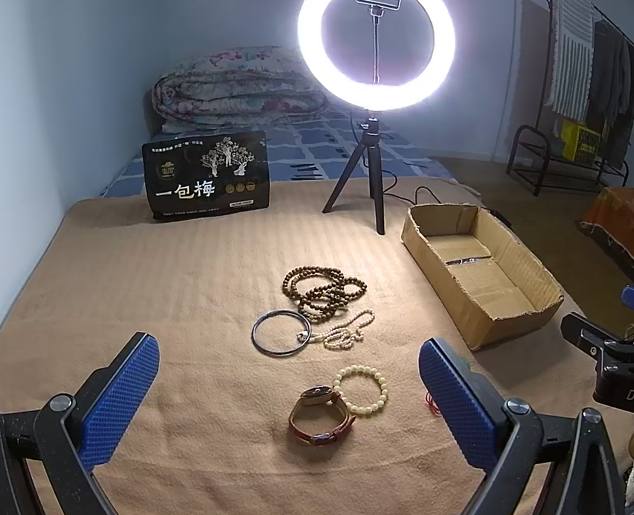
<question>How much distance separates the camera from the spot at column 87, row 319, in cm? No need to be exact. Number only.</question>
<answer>34</answer>
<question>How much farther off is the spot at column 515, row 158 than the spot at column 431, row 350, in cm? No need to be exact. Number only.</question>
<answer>186</answer>
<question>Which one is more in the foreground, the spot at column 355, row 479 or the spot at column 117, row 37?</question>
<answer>spot at column 355, row 479</answer>
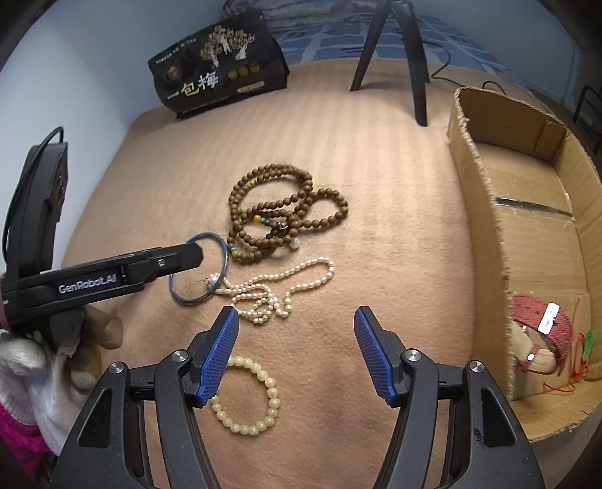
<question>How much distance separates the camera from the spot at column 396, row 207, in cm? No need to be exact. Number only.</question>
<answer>17</answer>
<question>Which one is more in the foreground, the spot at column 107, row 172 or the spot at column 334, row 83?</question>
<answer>spot at column 334, row 83</answer>
